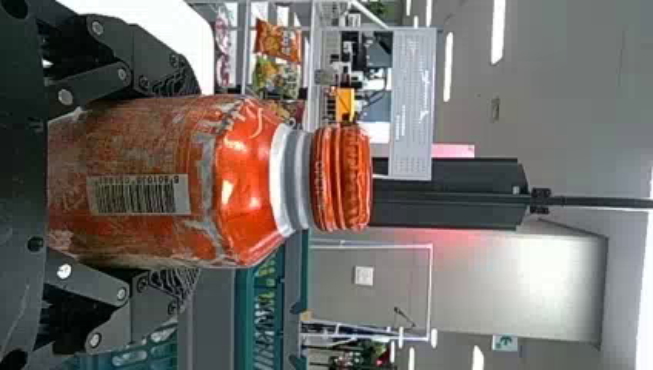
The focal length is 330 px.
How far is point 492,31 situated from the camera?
14.296 feet

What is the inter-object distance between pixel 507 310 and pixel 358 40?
8166mm

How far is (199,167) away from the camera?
0.116m

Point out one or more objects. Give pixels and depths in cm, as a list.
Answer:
- orange-red bottle [237, 185]: 11.9 cm

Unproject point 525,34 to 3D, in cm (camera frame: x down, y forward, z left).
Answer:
(-157.4, 349.0, -210.5)

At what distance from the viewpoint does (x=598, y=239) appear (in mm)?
2143

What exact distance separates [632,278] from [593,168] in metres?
0.789

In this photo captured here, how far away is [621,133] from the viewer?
2.134m

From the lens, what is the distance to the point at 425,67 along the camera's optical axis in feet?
4.971

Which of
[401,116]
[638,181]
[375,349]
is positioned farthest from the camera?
[375,349]

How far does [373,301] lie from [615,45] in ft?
7.924

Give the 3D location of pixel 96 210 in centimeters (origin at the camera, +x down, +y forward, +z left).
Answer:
(1.0, 12.7, 8.9)

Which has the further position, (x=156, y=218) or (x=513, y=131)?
(x=513, y=131)

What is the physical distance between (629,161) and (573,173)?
0.511m

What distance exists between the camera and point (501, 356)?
352.4 centimetres

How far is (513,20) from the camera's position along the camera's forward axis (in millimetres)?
3794

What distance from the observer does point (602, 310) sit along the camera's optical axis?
7.027ft
